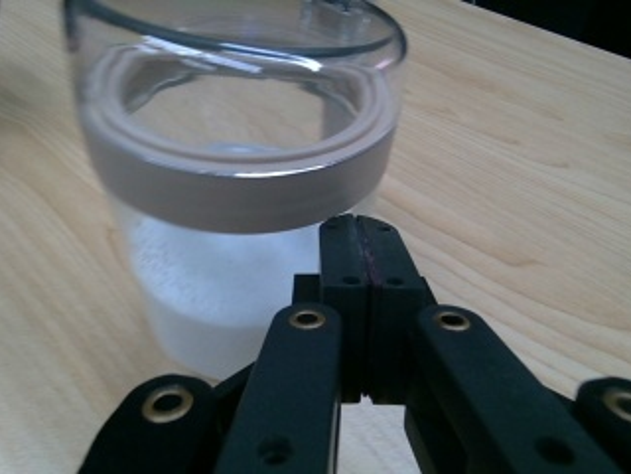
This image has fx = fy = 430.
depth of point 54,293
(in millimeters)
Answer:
about 165 mm
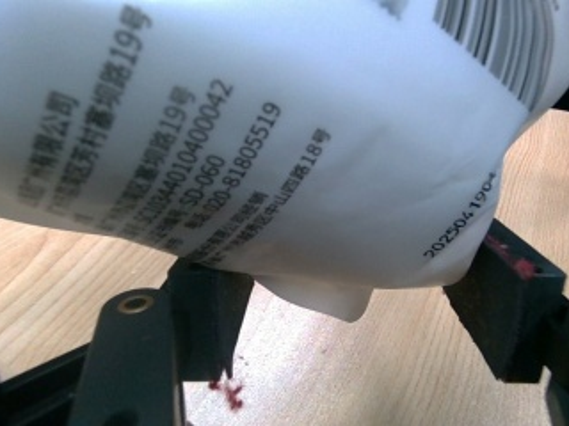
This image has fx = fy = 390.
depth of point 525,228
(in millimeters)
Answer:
about 192 mm
